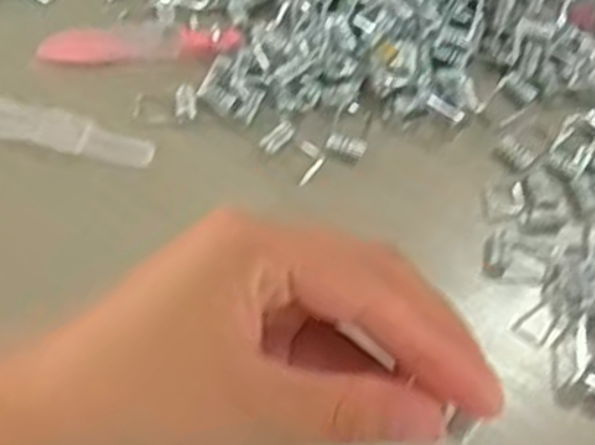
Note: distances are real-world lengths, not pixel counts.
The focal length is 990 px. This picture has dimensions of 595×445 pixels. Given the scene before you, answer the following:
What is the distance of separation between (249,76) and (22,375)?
16.4cm

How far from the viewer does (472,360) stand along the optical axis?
252 millimetres

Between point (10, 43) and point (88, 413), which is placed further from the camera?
point (10, 43)

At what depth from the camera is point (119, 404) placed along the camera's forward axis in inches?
10.21

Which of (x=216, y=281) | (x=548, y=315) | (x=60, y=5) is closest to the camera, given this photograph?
(x=216, y=281)

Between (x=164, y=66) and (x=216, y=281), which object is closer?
(x=216, y=281)

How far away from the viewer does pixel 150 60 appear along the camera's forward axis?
1.257 ft

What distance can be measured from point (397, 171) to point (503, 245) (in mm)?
47

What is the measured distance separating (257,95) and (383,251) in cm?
12.3

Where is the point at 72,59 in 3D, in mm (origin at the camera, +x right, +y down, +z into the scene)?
(-88, -64, 381)

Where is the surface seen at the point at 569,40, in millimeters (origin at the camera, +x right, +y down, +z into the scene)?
(107, -72, 406)

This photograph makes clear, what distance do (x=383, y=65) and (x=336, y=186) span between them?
50 mm

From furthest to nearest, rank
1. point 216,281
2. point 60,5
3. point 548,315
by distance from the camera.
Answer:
point 60,5, point 548,315, point 216,281

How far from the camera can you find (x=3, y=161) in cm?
35.9

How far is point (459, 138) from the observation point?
389mm

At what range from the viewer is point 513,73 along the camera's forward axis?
1.307 ft

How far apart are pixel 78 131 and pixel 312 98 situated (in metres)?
0.09

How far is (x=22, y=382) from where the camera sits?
0.26 m

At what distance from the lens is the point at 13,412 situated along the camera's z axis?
10.15 inches

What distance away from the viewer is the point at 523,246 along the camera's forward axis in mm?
368

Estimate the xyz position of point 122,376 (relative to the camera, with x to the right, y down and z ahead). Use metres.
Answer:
(-0.046, 0.040, 0.257)

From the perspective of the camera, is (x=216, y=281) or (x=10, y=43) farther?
(x=10, y=43)

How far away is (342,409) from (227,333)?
3.4 centimetres
